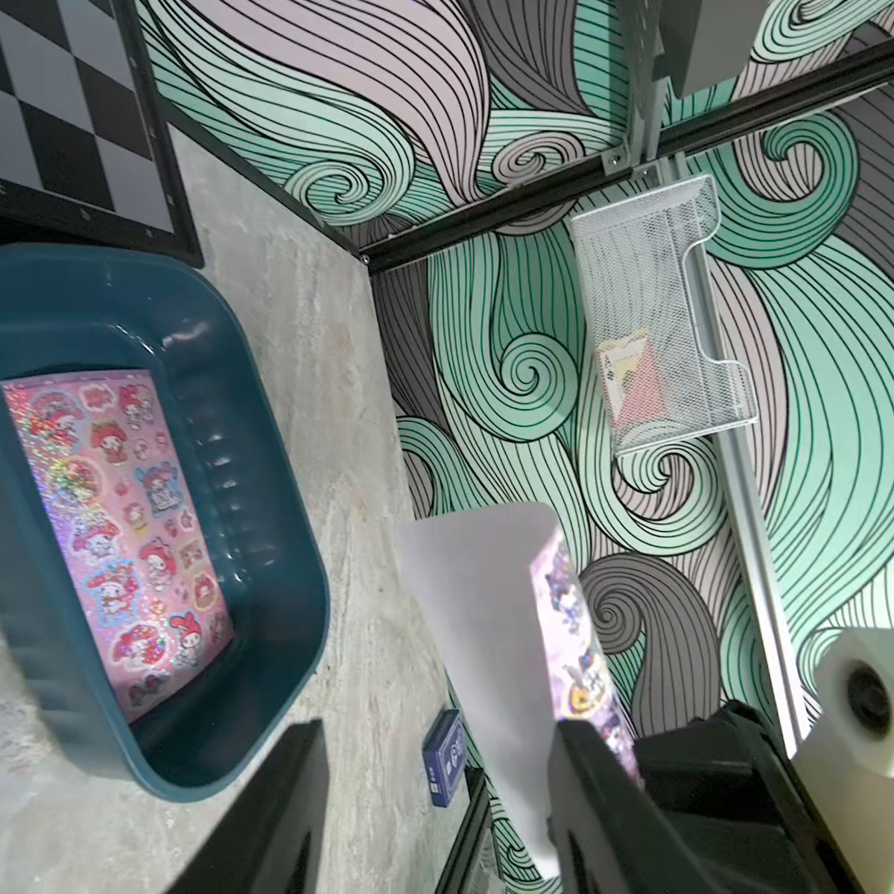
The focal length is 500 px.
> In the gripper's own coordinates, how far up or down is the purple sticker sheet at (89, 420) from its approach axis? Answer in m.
For the arm to point straight at the purple sticker sheet at (89, 420), its up/down shift in gripper coordinates is 0.023 m down.
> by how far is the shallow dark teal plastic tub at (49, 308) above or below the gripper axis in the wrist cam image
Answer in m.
Seen from the wrist camera, the shallow dark teal plastic tub sits off the gripper axis vertically, at 0.035 m up.
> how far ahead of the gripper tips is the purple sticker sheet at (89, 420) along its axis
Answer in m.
To be level with the purple sticker sheet at (89, 420), the gripper must still advance 0.198 m.
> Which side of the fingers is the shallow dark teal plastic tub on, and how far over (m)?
Lining my fingers up with the shallow dark teal plastic tub takes a sideways move of 0.202 m to the left.
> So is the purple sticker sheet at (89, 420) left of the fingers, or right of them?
From the hand's current position, the purple sticker sheet at (89, 420) is to the left.
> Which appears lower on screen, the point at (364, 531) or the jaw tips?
The jaw tips are lower in the camera image.
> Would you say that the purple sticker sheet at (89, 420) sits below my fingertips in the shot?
No.
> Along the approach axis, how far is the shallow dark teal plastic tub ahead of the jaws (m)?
The gripper's remaining advance to be level with the shallow dark teal plastic tub is 0.202 m.
